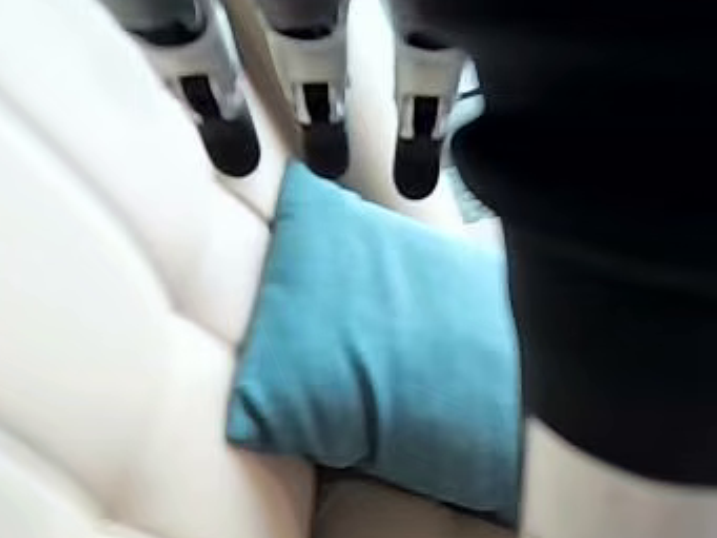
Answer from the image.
### Where along the depth axis is the surface at x=366, y=314, counting from the camera, in cm? Answer in a sentence.
The surface at x=366, y=314 lies at roughly 58.3 cm from the camera.

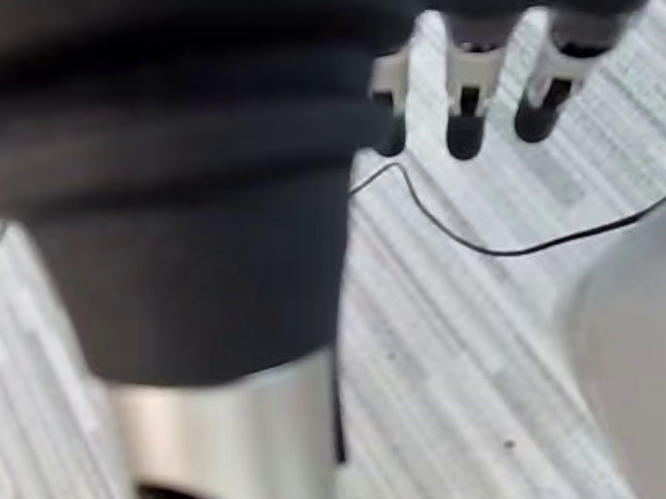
### Where along the depth axis is the surface at x=4, y=334, counting from the camera, in cm? Answer in a sentence.
The surface at x=4, y=334 lies at roughly 105.7 cm from the camera.

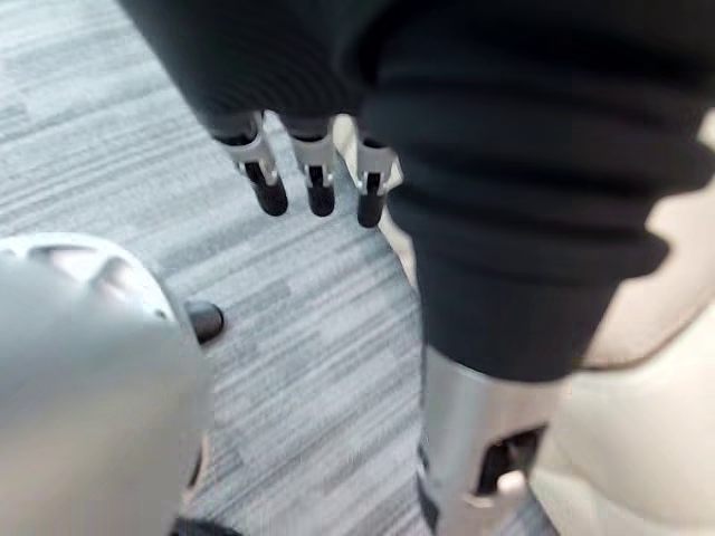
### Where along the depth axis is the surface at x=292, y=475, counting from the camera, in cm? Answer in a sentence.
The surface at x=292, y=475 lies at roughly 54.2 cm from the camera.

